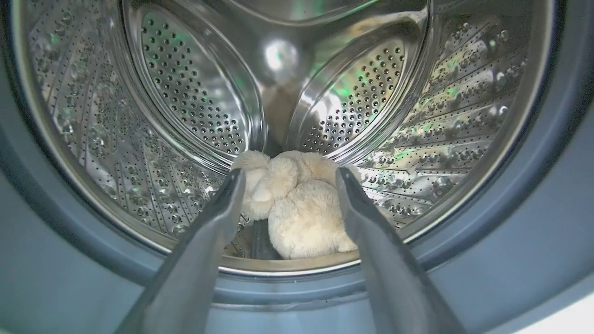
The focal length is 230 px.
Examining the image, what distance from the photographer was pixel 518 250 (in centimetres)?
14.2

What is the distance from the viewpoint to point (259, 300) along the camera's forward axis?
0.205 metres

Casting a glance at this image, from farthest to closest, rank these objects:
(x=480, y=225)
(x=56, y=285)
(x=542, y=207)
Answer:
(x=480, y=225) → (x=542, y=207) → (x=56, y=285)

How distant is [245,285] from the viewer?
210mm

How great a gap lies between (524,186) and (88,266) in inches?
11.26

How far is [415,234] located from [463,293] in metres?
0.058

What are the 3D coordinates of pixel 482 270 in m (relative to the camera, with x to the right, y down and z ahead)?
(0.136, 0.077, 0.156)

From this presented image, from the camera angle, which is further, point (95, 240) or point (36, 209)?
point (95, 240)

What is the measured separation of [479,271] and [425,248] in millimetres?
42

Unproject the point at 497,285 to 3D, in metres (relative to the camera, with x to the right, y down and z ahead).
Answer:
(0.138, 0.082, 0.145)

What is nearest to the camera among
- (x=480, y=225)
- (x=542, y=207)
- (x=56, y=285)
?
(x=56, y=285)

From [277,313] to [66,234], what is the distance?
16.5 cm

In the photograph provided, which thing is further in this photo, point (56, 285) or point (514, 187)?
point (514, 187)

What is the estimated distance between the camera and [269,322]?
18.9cm

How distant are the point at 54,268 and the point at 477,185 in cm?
28.1

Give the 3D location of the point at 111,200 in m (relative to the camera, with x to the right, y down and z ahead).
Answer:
(-0.134, 0.028, 0.166)

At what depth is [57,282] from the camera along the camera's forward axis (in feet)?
0.368

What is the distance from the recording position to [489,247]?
6.19 inches

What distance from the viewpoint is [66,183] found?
13.7 centimetres

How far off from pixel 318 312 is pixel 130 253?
0.160 meters

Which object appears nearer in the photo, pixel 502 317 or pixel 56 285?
pixel 56 285

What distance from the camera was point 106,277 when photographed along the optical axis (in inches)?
5.52

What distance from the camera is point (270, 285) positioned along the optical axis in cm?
21.7
